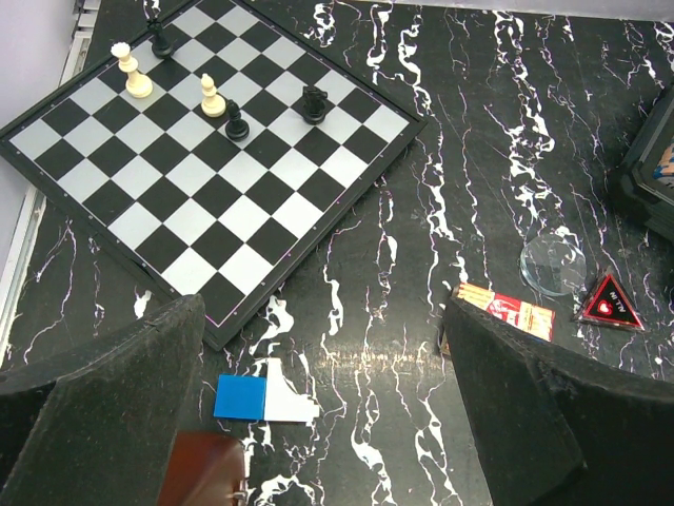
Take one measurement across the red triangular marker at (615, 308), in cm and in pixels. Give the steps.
True size ~ 5.8 cm
Edge pixels: (591, 293), (644, 328)
Apparent size = sqrt((644 - 591)**2 + (328 - 293)**2) = 64 px
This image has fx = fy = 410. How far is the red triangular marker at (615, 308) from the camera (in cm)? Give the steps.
Distance = focal length * true size / apparent size = 410 * 5.8 / 64 = 37.2 cm
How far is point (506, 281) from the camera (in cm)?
40.6
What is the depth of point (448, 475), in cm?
34.3
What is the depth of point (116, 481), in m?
0.09
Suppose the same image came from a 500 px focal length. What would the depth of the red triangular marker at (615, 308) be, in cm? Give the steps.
Distance = focal length * true size / apparent size = 500 * 5.8 / 64 = 45.3 cm
